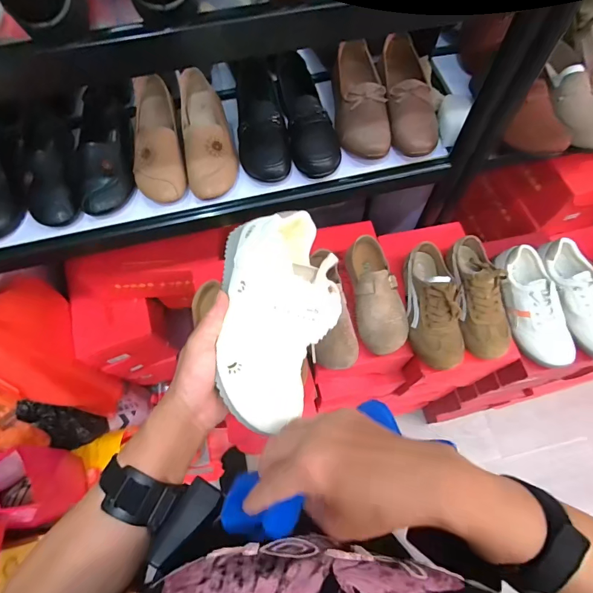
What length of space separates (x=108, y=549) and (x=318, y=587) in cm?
18.7

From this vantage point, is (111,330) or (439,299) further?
(111,330)

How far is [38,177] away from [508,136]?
761mm

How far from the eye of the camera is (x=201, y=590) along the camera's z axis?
0.193 metres

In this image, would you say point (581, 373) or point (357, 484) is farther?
point (581, 373)

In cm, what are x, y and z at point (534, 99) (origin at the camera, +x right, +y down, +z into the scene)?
(38.5, -32.0, 59.5)

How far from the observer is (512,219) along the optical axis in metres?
0.899

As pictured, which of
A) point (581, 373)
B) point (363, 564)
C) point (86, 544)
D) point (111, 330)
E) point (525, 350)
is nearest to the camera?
point (363, 564)

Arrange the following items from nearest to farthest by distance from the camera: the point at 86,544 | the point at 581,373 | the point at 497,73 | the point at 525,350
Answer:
the point at 86,544 < the point at 497,73 < the point at 525,350 < the point at 581,373

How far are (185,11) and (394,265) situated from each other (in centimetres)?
53.3

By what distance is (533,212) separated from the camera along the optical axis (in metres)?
0.837

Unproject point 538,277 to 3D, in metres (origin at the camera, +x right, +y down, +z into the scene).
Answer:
(0.463, -0.036, 0.704)

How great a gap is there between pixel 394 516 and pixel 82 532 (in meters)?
0.243

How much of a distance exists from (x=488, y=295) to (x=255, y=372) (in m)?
0.493

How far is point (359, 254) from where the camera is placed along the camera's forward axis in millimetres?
730

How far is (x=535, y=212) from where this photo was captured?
833 mm

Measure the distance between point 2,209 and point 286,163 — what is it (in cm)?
46.5

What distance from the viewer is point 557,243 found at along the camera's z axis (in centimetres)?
69.4

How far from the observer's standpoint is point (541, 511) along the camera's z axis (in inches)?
9.15

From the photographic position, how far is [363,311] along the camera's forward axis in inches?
25.83

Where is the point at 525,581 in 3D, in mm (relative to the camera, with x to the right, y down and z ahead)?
(142, 177, 228)

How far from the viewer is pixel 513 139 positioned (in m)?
0.603

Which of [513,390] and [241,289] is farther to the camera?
[513,390]
